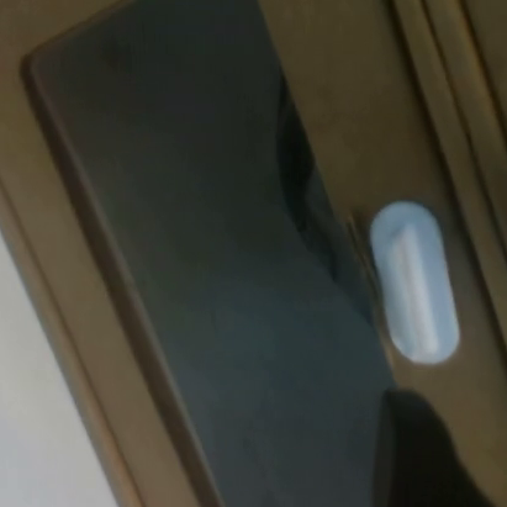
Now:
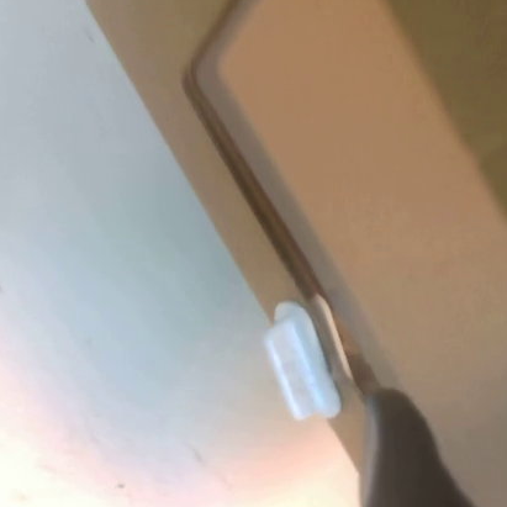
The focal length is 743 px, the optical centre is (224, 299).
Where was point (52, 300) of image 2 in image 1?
out of view
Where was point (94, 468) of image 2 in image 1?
out of view
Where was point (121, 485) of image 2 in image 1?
out of view
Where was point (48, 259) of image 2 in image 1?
out of view
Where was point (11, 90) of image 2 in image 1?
out of view
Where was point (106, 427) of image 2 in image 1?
out of view
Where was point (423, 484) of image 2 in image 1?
on the gripper
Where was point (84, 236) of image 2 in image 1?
out of view
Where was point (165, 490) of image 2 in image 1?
out of view
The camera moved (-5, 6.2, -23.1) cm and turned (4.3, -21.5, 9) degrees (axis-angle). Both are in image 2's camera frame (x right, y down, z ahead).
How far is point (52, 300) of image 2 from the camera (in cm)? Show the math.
Same point in image 1: out of view, so can't triangulate
Depth by eye ≈ 35.3 cm
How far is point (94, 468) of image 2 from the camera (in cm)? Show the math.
Same point in image 1: out of view, so can't triangulate
Depth by eye ≈ 33.2 cm
